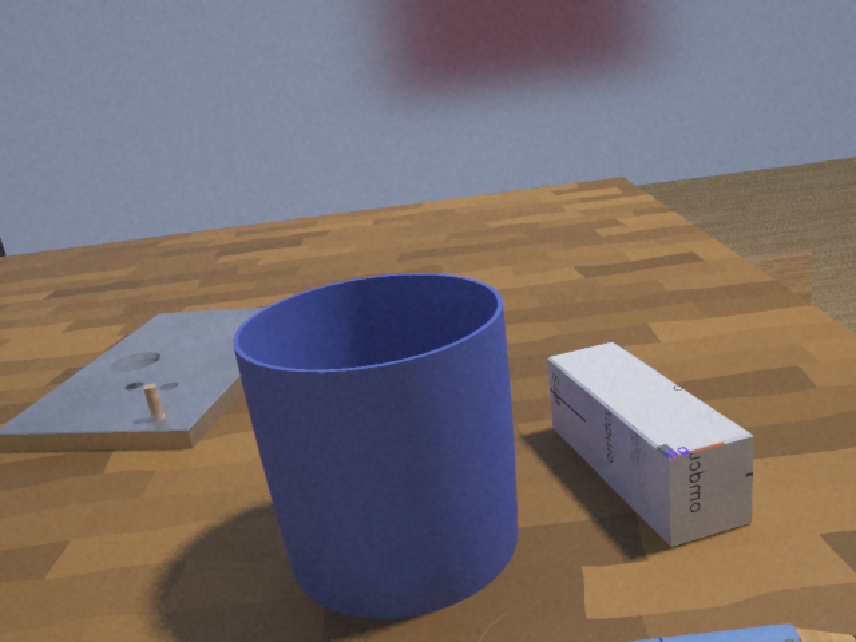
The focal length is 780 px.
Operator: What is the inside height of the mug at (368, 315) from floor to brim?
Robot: 7.4 cm.
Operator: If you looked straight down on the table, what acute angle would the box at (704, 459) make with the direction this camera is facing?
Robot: 13 degrees.
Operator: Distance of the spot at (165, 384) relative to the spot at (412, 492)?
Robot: 21.2 cm.
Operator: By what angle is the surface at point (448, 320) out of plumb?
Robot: 1 degree.
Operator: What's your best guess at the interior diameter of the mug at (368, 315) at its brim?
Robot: 7.4 cm.
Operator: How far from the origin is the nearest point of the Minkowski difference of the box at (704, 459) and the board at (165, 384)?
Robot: 14.9 cm.
